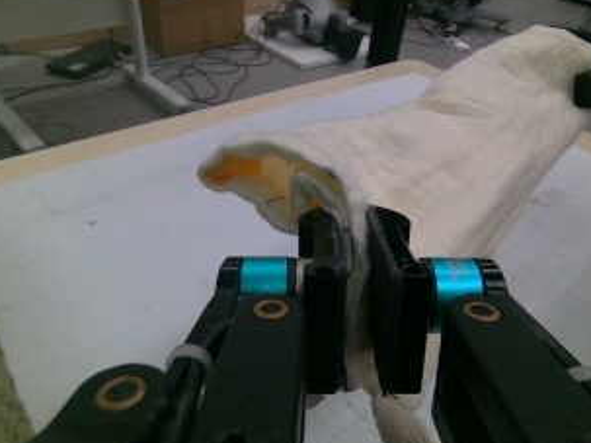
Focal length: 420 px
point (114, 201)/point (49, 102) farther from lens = point (49, 102)
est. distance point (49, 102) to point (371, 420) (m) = 2.0
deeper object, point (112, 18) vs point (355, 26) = point (355, 26)
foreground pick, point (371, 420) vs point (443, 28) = point (371, 420)
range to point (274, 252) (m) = 0.3
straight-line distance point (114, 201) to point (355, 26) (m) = 2.3
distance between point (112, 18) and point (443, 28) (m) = 2.4
